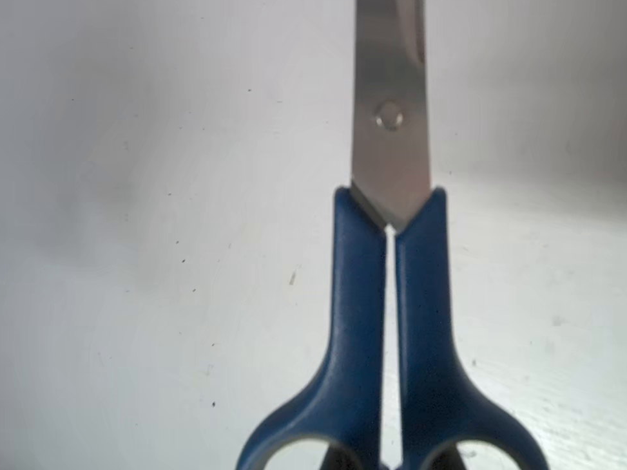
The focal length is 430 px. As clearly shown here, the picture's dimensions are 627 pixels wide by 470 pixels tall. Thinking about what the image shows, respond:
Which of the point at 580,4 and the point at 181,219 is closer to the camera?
the point at 580,4

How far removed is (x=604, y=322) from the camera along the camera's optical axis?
0.474ft

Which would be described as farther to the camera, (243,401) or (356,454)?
(243,401)

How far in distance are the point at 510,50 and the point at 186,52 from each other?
0.625 feet

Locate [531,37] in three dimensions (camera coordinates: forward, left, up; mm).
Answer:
(148, -82, 69)

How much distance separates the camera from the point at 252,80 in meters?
0.24

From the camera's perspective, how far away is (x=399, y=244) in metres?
0.08

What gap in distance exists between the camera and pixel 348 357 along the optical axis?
0.08m

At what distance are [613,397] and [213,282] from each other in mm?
214

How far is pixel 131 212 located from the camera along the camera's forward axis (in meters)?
0.32

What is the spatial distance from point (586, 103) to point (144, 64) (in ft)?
0.86

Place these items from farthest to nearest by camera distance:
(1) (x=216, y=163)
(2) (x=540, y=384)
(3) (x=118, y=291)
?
1. (3) (x=118, y=291)
2. (1) (x=216, y=163)
3. (2) (x=540, y=384)

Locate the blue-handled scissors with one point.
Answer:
(388, 98)

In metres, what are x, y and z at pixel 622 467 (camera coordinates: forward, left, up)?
(0.146, -0.114, -0.080)

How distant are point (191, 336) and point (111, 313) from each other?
0.292 ft

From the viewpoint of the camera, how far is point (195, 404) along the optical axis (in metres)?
0.30

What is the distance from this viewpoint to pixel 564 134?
14.5cm

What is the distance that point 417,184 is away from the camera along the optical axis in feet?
0.28
